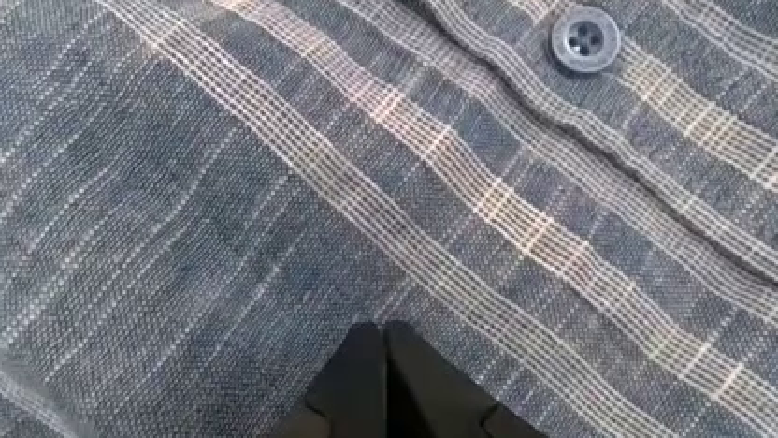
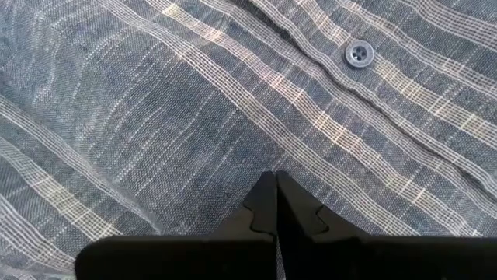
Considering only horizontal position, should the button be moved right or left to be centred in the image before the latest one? left
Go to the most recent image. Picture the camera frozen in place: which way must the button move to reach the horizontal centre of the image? left
